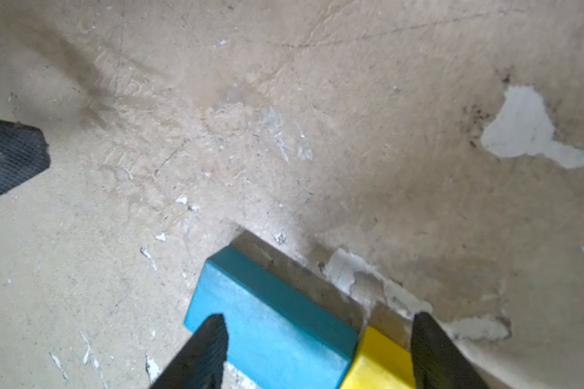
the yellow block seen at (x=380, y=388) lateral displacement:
2 cm to the right
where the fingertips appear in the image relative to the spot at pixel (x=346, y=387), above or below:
above
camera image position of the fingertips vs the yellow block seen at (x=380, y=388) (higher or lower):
higher
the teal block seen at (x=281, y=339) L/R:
left
